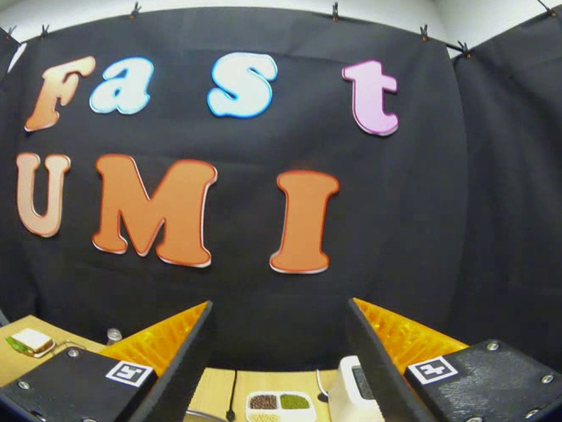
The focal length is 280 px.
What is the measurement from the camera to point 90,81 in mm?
547

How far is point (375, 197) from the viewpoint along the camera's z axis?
0.645 m

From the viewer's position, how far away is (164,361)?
0.082m

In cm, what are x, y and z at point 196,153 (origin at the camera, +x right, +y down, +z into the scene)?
(-19.7, -14.8, 59.1)

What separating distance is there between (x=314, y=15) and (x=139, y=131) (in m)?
0.628

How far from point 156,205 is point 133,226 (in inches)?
3.54

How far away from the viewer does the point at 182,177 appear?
58.0 centimetres

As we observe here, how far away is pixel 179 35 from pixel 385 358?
844 mm

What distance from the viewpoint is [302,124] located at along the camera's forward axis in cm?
60.2

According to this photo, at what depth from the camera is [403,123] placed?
0.641 m

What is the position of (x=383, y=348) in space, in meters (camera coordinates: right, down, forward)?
(0.040, 0.063, 0.090)

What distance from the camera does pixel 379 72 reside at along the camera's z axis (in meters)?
0.612

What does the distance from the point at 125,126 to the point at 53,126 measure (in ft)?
0.902

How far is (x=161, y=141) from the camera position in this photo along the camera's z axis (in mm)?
581

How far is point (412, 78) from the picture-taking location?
640mm

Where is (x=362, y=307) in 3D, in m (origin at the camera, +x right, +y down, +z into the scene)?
(0.044, 0.060, 0.134)

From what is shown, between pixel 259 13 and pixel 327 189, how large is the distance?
2.008 ft

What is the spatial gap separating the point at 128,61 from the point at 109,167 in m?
0.348
